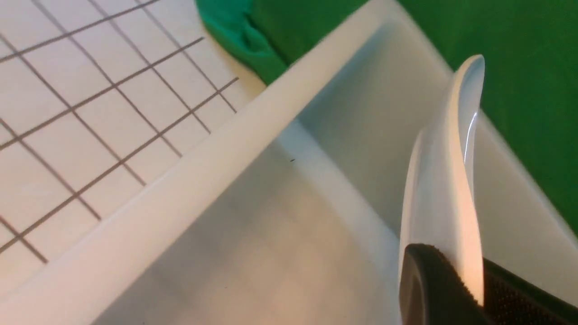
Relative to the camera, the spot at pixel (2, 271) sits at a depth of 0.213 metres.
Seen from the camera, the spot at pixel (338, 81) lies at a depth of 0.343 metres.
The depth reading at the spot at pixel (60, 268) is 0.109 metres.
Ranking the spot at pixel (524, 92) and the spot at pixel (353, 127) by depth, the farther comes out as the spot at pixel (353, 127).
